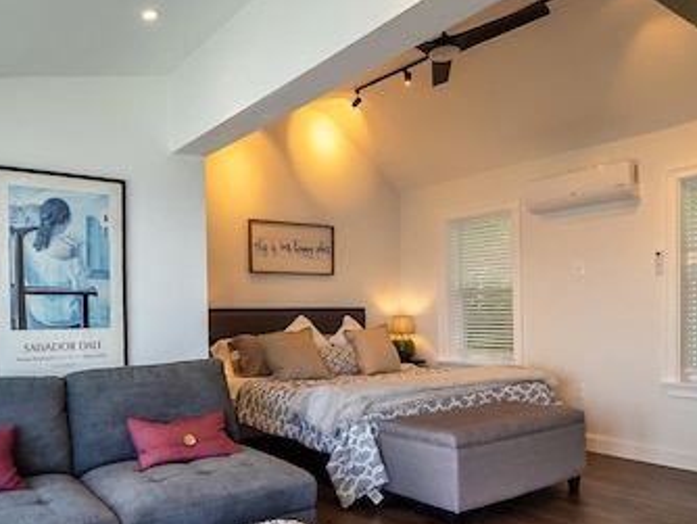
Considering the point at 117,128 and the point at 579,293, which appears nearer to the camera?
the point at 117,128

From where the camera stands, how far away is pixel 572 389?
5407mm

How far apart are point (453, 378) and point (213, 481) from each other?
2.47 metres

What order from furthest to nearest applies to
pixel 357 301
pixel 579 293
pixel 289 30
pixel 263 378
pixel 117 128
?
pixel 357 301 → pixel 579 293 → pixel 263 378 → pixel 117 128 → pixel 289 30

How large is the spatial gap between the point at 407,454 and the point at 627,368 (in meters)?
2.49

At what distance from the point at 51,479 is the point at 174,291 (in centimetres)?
134

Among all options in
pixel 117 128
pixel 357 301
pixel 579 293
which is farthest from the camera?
pixel 357 301

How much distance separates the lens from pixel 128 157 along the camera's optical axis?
3.30 m

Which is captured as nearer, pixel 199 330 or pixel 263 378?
pixel 199 330

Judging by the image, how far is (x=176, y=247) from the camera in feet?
11.3

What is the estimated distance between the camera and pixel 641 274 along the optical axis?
5089 mm

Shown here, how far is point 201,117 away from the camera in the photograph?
125 inches

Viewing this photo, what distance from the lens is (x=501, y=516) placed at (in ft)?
11.6

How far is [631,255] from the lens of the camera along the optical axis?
515 cm

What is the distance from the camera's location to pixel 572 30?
4565mm

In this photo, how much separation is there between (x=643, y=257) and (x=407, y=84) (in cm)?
236

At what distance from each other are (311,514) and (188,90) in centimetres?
232

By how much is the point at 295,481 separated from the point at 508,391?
2438 millimetres

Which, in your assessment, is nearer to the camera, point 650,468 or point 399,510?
point 399,510

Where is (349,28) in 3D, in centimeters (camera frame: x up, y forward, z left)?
(84, 231, 2)

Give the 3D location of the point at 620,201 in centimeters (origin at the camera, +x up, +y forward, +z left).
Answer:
(45, 525, -215)

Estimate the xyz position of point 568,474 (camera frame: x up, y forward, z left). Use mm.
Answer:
(-1398, 3928, -1400)

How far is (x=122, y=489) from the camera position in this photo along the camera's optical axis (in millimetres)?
2230
